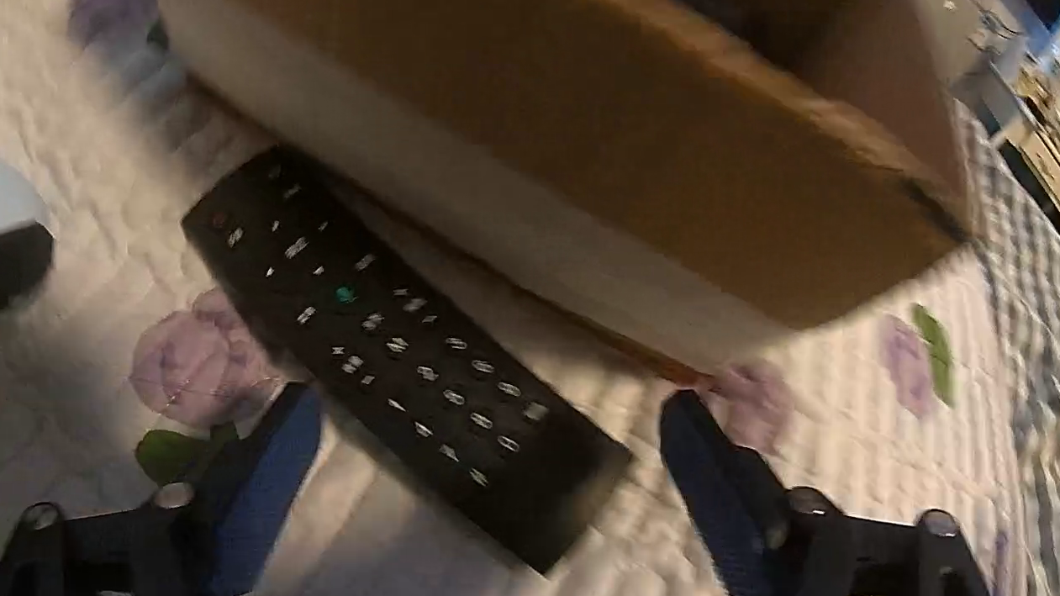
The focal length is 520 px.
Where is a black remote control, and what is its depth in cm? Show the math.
Position in the image: (401, 344)
Edges: (349, 414), (451, 302)
Size in pixels = sqrt((451 - 349)^2 + (414 - 302)^2) = 151 px
Physical size: about 4.1 cm
Depth = focal length * physical size / size in pixels = 520 * 4.1 / 151 = 14.1 cm
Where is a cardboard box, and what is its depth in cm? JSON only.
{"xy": [535, 81], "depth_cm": 8.2}
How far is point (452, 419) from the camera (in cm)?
12.5
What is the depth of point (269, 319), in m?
0.13
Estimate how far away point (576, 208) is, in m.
0.10
